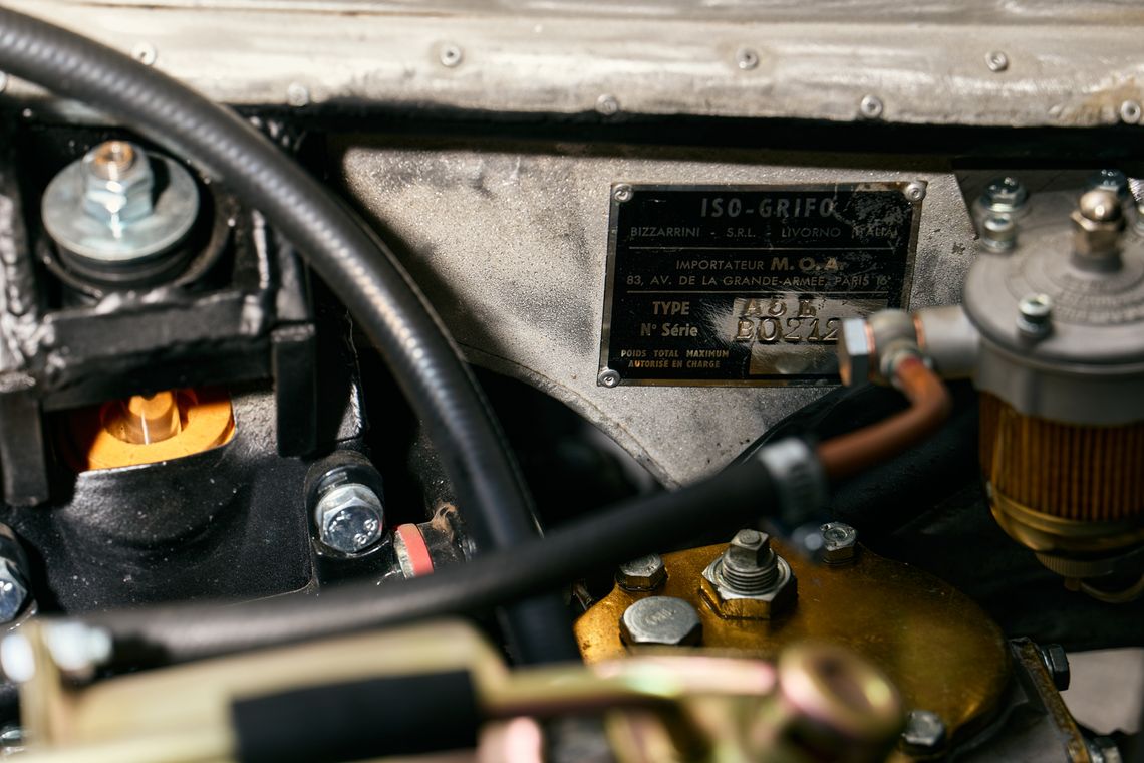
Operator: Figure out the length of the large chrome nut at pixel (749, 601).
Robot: Best guess, 2.8 cm.
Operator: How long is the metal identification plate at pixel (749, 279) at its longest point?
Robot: Best guess, 9.7 cm.
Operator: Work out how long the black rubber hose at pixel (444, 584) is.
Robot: About 14.8 cm, I think.
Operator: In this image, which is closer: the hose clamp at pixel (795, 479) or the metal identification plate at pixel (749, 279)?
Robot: Should be the hose clamp.
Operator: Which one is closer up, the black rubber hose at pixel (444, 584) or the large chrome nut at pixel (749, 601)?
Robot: I'd say the black rubber hose.
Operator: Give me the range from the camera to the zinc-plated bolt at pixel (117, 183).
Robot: Looks like 45.6 cm.
